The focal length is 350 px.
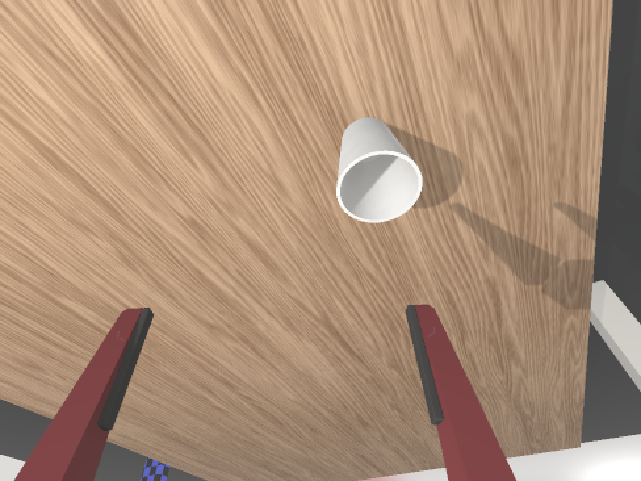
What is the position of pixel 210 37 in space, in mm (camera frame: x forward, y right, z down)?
(280, -89, -165)

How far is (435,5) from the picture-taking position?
0.887 ft

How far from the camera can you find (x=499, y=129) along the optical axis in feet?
1.12

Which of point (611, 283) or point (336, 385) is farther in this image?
point (611, 283)

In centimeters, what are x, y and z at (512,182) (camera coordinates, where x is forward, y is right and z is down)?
(38.2, 21.0, -6.4)

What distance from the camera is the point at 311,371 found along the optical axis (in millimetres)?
655

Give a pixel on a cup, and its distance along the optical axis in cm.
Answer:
(376, 176), 33.9 cm

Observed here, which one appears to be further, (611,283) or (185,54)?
(611,283)

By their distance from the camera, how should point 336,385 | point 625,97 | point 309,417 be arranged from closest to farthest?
point 336,385 → point 309,417 → point 625,97

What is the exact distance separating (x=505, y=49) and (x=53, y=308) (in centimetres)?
64.7

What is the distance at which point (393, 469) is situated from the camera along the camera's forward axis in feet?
3.54

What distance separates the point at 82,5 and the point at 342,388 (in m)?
0.69

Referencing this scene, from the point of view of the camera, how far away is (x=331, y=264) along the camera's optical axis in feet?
1.52

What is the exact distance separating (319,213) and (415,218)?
0.11m

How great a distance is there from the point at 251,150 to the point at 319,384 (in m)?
0.51

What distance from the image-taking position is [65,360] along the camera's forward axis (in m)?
0.61

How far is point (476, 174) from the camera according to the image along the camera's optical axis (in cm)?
37.4

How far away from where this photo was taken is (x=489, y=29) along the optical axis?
0.926 ft
